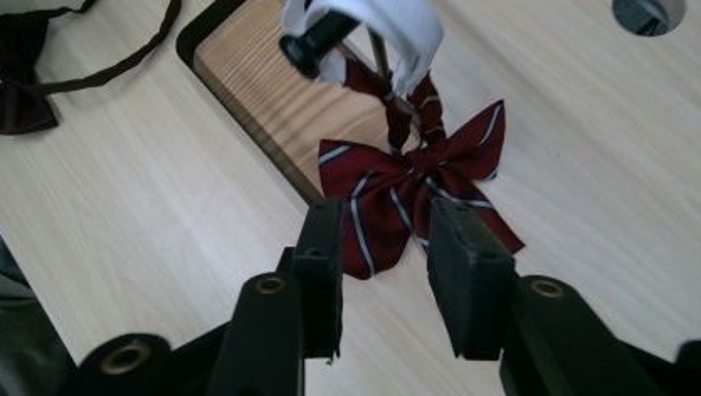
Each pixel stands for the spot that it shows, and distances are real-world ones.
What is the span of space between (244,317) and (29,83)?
40.5 cm

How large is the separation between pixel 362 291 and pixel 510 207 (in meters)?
0.123

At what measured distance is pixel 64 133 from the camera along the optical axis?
12.80 inches

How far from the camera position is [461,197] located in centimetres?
25.5

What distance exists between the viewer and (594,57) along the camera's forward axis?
271 millimetres

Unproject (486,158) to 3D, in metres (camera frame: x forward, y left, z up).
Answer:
(0.251, -0.094, 0.027)

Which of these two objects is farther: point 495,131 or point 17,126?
point 17,126

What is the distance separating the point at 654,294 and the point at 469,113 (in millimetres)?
175

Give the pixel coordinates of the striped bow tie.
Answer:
(414, 193)

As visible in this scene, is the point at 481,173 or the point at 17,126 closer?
the point at 481,173

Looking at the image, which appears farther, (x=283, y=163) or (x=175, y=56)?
(x=175, y=56)

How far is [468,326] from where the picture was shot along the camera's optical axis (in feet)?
0.247

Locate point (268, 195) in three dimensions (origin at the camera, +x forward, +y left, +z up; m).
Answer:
(0.289, 0.065, 0.002)

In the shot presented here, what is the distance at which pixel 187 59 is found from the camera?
12.00 inches

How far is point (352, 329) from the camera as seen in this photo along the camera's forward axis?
266 millimetres

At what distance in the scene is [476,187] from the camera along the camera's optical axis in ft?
0.865

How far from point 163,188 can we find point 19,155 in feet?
0.491

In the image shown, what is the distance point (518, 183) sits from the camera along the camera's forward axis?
0.264 metres
